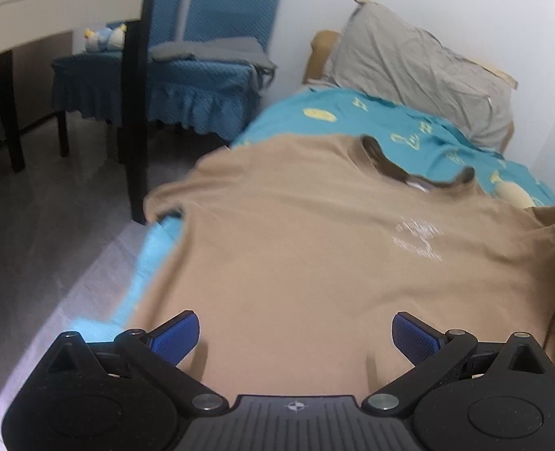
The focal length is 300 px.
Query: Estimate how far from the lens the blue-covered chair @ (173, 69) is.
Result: 31.5 inches
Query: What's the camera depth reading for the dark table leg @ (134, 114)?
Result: 25.6 inches
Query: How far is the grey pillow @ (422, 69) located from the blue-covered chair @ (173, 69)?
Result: 31.0 inches
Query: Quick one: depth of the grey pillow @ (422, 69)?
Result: 31.8 inches
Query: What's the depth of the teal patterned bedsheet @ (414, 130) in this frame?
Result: 27.5 inches
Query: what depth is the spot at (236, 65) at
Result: 32.2 inches
